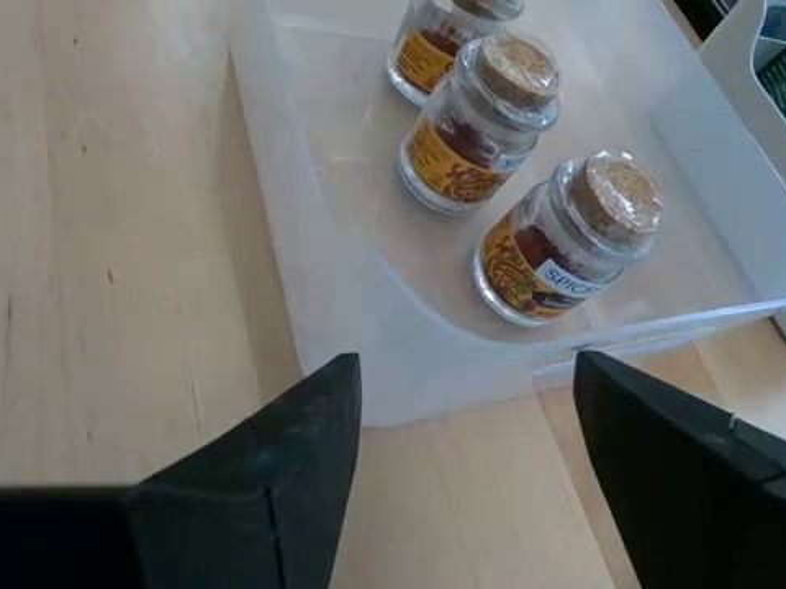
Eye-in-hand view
Q: A sideways reach starts at the round gold-lidded spice jar near [444, 23] and ends at the small jar near [575, 231]. Which image direction is that, right or left?
A: right
Q: If this image loads line by line from the top down, which of the small jar near [575, 231] or the round gold-lidded spice jar near [444, 23] appears on screen first?
A: the round gold-lidded spice jar
Q: Would it be a mistake to describe the small jar near [575, 231] as being to the left of the round gold-lidded spice jar near [444, 23] in this photo?
A: yes
Q: Cutting away the image from the bottom up, is the round gold-lidded spice jar near [444, 23] gone before the small jar near [575, 231]?
A: no
